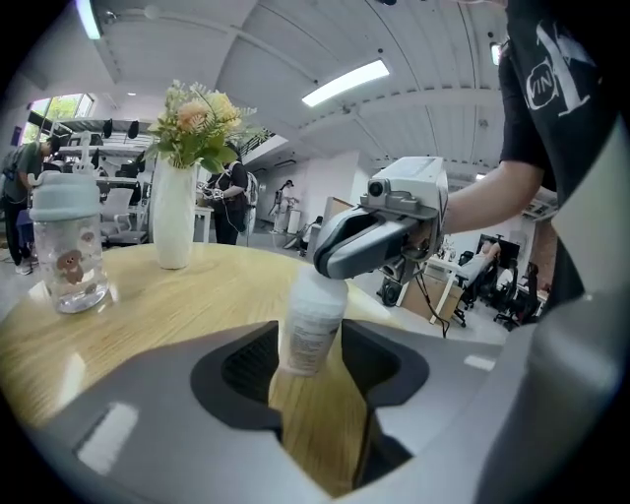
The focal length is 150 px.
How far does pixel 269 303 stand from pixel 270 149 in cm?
483.4

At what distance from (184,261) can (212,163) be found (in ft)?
0.610

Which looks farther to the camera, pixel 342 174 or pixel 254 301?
pixel 342 174

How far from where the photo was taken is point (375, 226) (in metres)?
0.134

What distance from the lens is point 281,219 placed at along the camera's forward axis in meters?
4.638

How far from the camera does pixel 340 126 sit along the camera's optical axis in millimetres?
2572

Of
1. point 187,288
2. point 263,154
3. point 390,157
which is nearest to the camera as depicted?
point 187,288

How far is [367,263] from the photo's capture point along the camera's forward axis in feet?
0.400

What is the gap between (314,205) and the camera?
14.244ft

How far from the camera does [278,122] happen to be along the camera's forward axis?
2.632 metres

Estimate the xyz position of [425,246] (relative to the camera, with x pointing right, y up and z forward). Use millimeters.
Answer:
(129, 3, 144)

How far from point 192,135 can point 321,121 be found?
331.2 cm

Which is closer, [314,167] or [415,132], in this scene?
[415,132]

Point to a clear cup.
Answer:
[67,250]

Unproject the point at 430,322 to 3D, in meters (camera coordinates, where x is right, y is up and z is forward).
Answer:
(1.461, -0.902, 1.421)

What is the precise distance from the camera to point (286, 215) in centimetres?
467.8

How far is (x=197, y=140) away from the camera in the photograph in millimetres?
155

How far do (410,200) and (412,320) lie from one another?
1971 millimetres

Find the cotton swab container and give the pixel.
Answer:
(312, 333)
